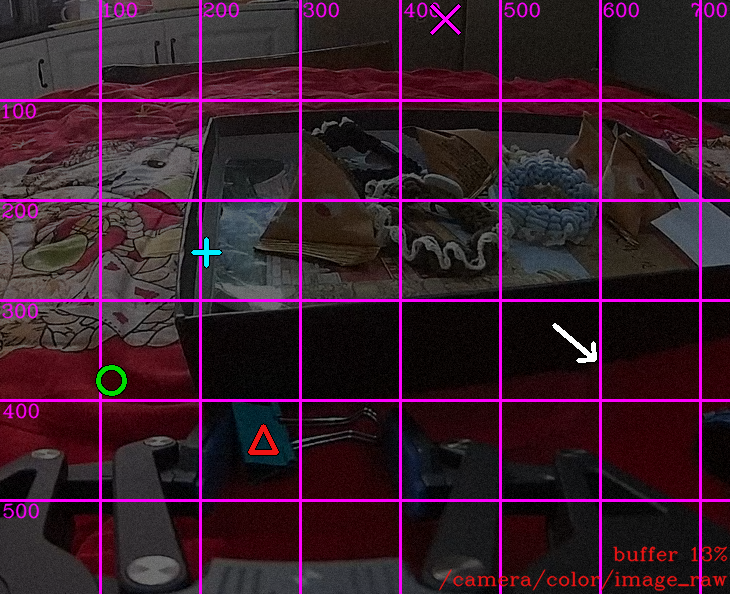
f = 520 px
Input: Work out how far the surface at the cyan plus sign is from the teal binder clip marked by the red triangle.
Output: 10.2 cm
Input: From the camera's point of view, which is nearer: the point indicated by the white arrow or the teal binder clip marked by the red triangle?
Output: the teal binder clip marked by the red triangle
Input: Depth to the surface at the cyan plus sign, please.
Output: 22.1 cm
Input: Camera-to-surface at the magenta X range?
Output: 130.7 cm
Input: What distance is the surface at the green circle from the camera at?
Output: 17.6 cm
